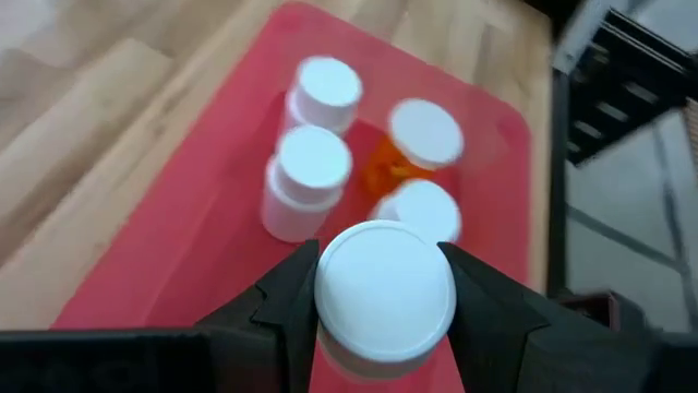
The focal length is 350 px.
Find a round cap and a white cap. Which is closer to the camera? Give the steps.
Round cap: at (313, 151), depth ≈ 17.3 cm
White cap: at (425, 130), depth ≈ 20.5 cm
Comparison: 17.3 < 20.5
Answer: round cap
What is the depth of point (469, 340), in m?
0.08
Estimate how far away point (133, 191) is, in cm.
20.8
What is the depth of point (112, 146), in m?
0.22
